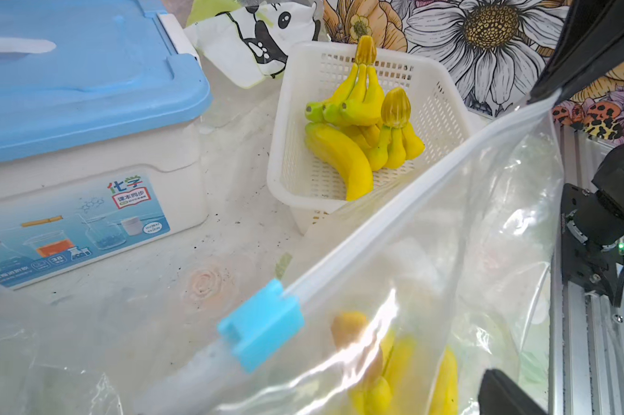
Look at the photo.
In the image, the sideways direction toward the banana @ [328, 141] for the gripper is left.
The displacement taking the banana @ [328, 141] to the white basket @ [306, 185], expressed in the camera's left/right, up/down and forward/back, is 3.4 centimetres to the left, 5.7 centimetres down and 2.3 centimetres forward.
